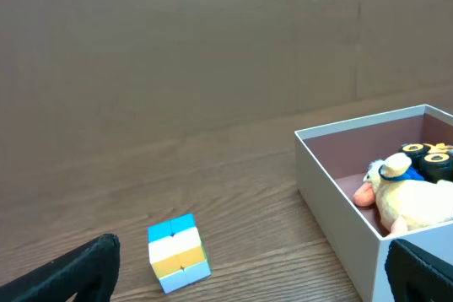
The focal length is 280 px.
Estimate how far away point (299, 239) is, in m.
0.314
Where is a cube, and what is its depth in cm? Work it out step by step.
Location: (178, 258)
Edge pixels: (165, 222), (187, 284)
Apparent span = √((187 − 165)² + (284 − 222)²) = 66 px
Physical span ≈ 6.6 cm
Distance from the camera = focal length × physical span / apparent span = 280 × 6.6 / 66 = 28.0 cm
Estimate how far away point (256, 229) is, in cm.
33.6
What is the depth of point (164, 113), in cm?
58.0
